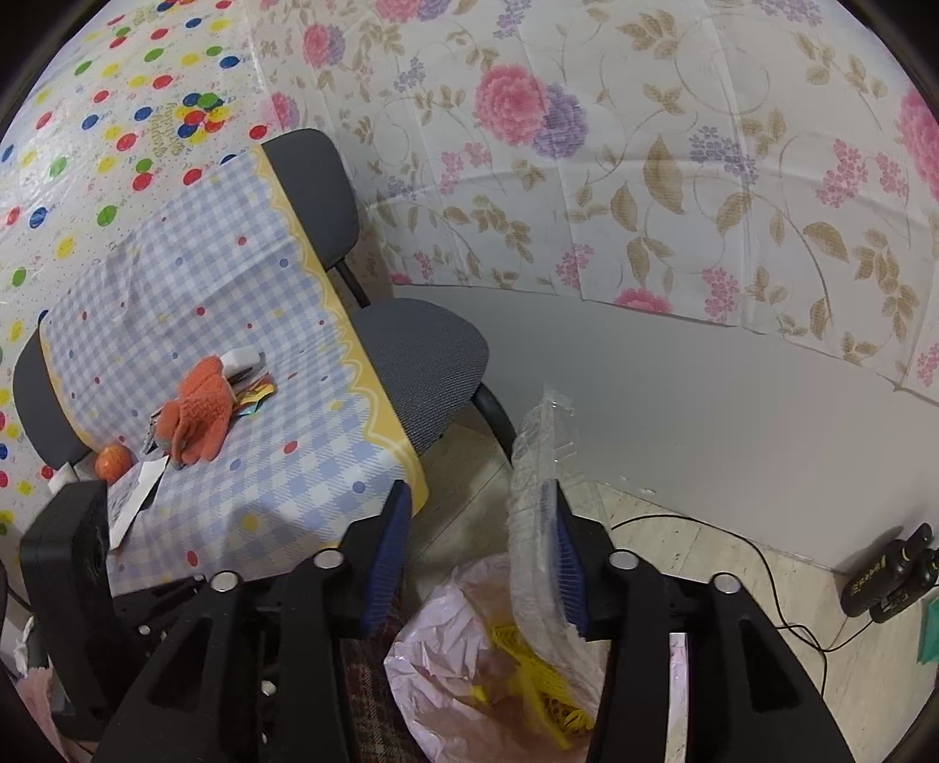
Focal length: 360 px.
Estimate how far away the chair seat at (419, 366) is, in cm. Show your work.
Physical span ≈ 10.2 cm
Edges: (382, 385), (482, 336)
Apparent span = √((482 - 382)² + (385 - 336)²) = 111 px
Depth = focal length · physical span / apparent span = 360 · 10.2 / 111 = 33.1 cm
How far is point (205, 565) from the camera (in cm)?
22.3
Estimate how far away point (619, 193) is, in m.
0.325
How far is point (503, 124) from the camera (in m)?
0.349
